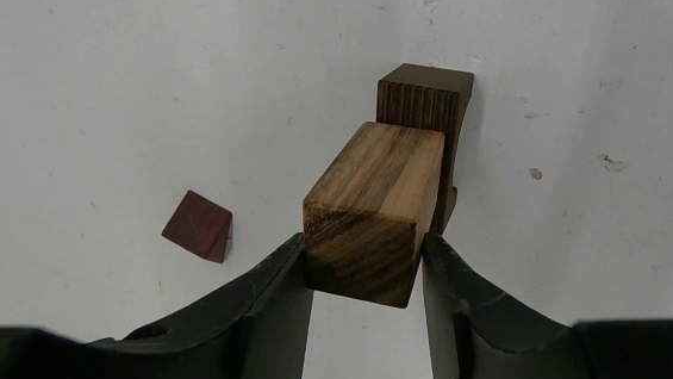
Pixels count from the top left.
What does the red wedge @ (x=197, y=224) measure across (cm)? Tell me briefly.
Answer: The physical width of the red wedge @ (x=197, y=224) comes out to 3.4 cm.
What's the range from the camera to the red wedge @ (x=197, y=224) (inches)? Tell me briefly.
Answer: The range from the camera to the red wedge @ (x=197, y=224) is 10.1 in.
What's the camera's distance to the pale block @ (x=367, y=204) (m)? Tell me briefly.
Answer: From the lens, the pale block @ (x=367, y=204) is about 0.119 m away.
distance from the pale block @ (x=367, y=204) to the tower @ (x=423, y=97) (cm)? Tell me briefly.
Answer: The estimated distance from the tower @ (x=423, y=97) to the pale block @ (x=367, y=204) is 5.7 cm.
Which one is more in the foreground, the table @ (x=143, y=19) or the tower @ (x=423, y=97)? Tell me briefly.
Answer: Looking at the table @ (x=143, y=19) and the tower @ (x=423, y=97), the camera sits closer to the tower.
